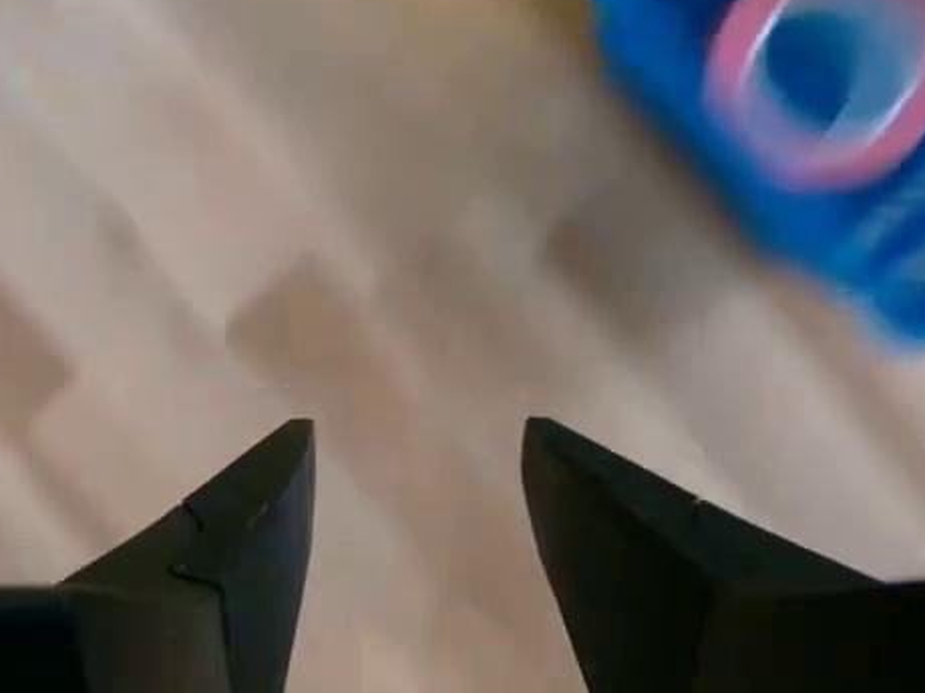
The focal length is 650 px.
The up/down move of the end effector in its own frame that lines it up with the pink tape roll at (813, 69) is 6.1 cm up.
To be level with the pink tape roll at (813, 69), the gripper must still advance 8.3 cm.
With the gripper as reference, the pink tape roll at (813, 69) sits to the right.
